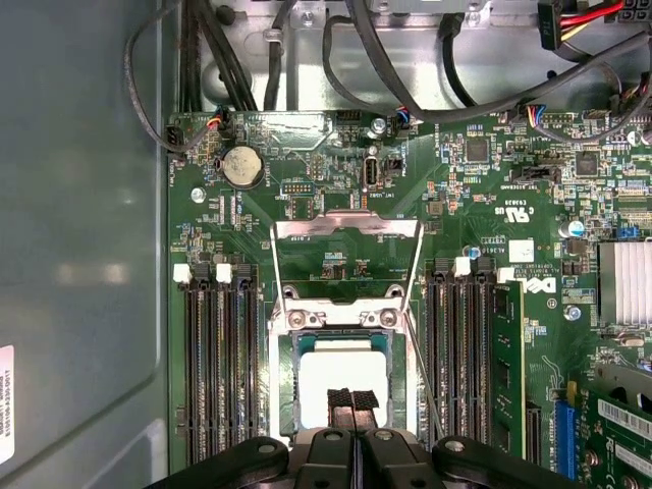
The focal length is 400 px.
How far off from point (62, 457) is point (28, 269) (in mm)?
63

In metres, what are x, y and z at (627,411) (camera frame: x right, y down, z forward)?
(0.124, 0.067, 0.165)

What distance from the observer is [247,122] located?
211mm

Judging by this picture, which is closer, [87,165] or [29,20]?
[29,20]

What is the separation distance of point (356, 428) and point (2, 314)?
10.6cm

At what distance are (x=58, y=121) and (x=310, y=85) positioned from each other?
135 millimetres

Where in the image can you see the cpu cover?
(346, 219)

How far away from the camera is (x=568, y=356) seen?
20.9 centimetres

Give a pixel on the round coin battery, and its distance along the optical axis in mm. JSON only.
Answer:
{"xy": [241, 164], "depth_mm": 205}

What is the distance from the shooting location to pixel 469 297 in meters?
0.205

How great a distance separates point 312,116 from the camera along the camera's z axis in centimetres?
21.1

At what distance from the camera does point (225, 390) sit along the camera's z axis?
0.676 ft

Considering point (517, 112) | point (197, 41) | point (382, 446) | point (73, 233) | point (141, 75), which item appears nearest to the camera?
point (382, 446)

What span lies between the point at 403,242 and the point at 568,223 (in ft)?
0.275

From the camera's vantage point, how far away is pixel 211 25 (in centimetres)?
21.6

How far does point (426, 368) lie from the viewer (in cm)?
20.7

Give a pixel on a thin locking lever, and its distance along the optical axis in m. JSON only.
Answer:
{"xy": [424, 382], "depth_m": 0.205}

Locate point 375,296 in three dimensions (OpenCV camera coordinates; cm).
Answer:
(2.6, 2.5, 20.9)

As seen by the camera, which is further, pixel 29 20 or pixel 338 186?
pixel 338 186

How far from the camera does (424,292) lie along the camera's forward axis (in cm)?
20.9
